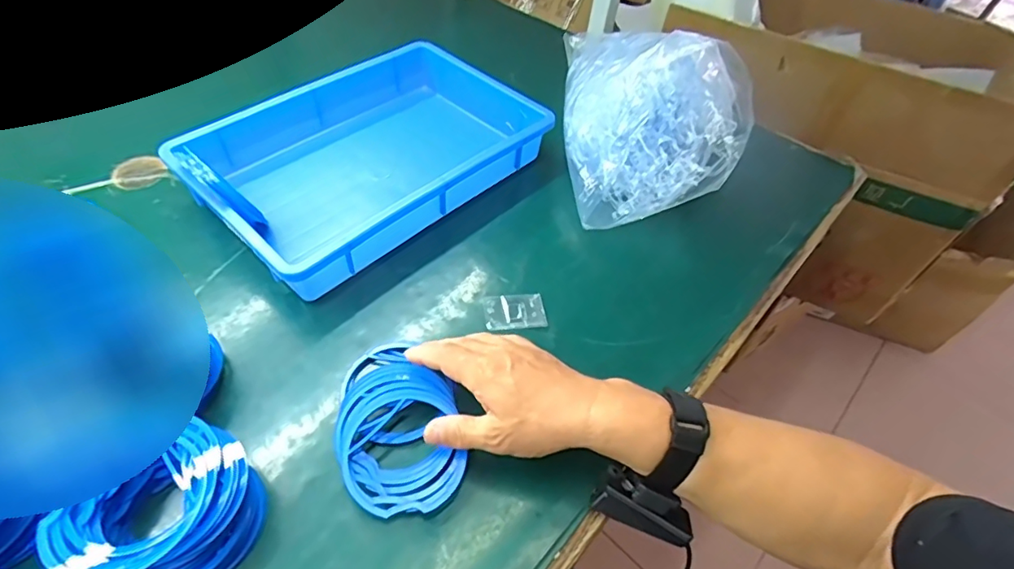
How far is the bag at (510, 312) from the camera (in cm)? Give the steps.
Opposite edges: (484, 315), (545, 310)
Physical span ≈ 5.9 cm
Span in pixels = sqrt((545 - 484)^2 + (315 - 310)^2) = 61 px
Focal length ≈ 530 px
Depth = focal length * physical span / span in pixels = 530 * 5.9 / 61 = 51.3 cm
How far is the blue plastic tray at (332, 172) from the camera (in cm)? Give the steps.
Opposite edges: (158, 152), (553, 115)
Physical span ≈ 45.4 cm
Span in pixels = sqrt((553 - 158)^2 + (152 - 115)^2) = 397 px
Depth = focal length * physical span / span in pixels = 530 * 45.4 / 397 = 60.6 cm
